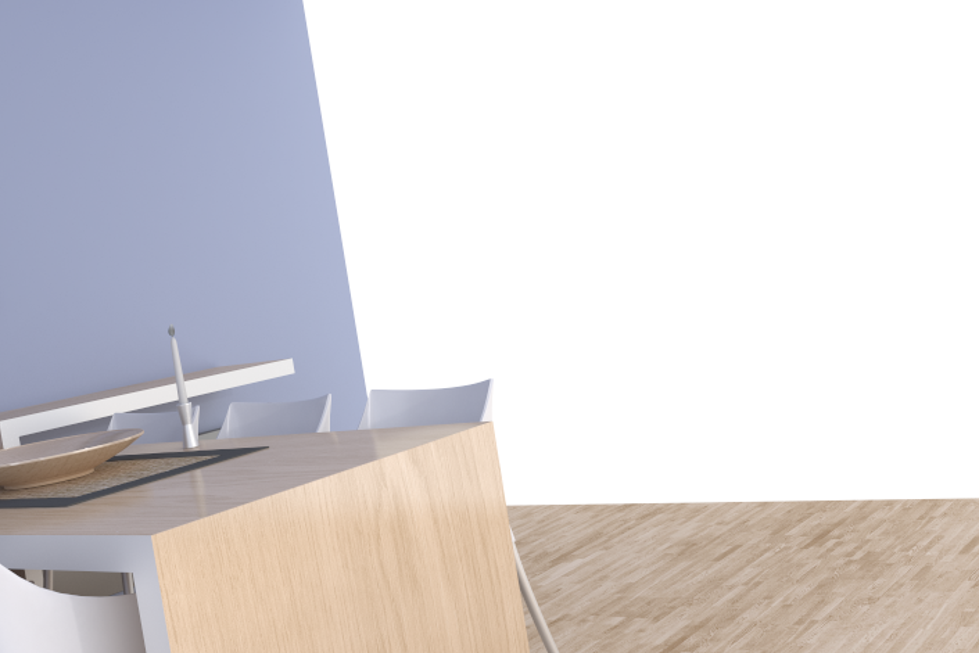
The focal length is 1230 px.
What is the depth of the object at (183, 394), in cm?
341.1
